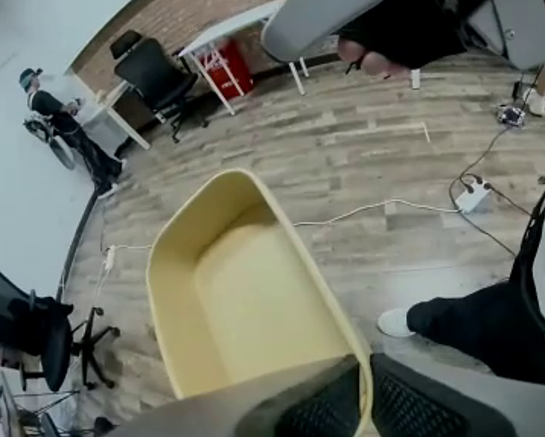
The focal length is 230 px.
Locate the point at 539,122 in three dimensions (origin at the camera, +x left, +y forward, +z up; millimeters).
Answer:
(-1621, 777, 722)

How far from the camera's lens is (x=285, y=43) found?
114 mm

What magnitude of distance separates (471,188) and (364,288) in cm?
72.7

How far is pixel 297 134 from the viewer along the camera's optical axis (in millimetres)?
1626

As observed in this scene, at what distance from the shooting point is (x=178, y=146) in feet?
7.887

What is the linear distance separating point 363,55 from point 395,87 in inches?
71.48

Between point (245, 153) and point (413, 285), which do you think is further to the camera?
point (245, 153)

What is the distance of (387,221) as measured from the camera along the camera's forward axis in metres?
1.000

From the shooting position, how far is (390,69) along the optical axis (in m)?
0.128

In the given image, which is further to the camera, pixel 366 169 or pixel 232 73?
pixel 232 73

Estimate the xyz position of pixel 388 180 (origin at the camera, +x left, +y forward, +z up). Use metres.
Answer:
(-0.598, 1.103, 0.217)

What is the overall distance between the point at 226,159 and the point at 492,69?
2325 millimetres

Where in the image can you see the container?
[236, 296]

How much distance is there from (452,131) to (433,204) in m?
0.572

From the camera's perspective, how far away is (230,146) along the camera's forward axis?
193.1cm

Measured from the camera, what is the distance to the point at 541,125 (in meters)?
0.764

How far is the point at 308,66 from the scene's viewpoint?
6.973 feet

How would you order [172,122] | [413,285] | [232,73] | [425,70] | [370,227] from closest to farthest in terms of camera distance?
[413,285] → [370,227] → [425,70] → [232,73] → [172,122]
